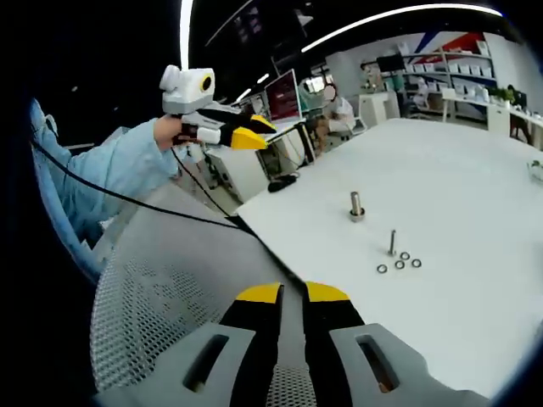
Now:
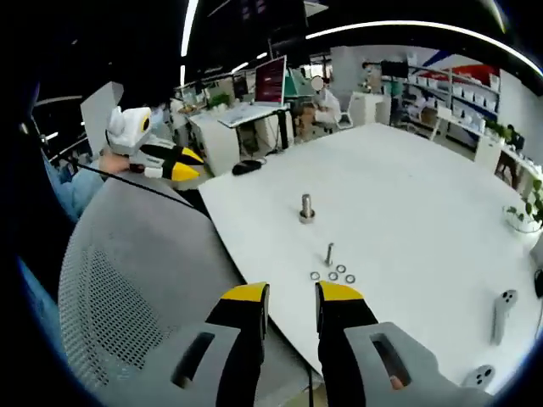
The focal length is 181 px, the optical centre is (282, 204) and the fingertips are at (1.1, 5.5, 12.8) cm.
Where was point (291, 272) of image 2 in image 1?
[357, 270]
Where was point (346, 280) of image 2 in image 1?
[413, 265]
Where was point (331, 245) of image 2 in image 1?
[393, 232]
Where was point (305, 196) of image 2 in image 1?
[353, 194]
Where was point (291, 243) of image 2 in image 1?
[349, 243]
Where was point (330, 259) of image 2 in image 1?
[393, 248]
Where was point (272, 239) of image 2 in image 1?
[329, 243]
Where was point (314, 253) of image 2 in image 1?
[375, 247]
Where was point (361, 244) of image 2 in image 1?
[417, 228]
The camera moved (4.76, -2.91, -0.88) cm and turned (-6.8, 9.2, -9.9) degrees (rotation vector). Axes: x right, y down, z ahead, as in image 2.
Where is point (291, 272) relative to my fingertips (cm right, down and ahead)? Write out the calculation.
Match in image 1: (357, 270)
Lens distortion: too large to triangulate
Depth ≈ 31.8 cm
Right of the camera ≈ 1.6 cm
Down from the camera ≈ 12.7 cm
Offset = (right, down, depth) - fingertips = (1.6, 12.7, 31.8) - (1.1, 5.5, 12.8) = (0.5, 7.2, 19.0) cm
Between the fingers? no
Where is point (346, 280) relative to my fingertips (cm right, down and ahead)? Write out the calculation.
Match in image 1: (413, 265)
Lens distortion: too large to triangulate
Depth ≈ 28.8 cm
Right of the camera ≈ 11.5 cm
Down from the camera ≈ 13.6 cm
Offset = (right, down, depth) - fingertips = (11.5, 13.6, 28.8) - (1.1, 5.5, 12.8) = (10.4, 8.1, 16.0) cm
Between the fingers? no
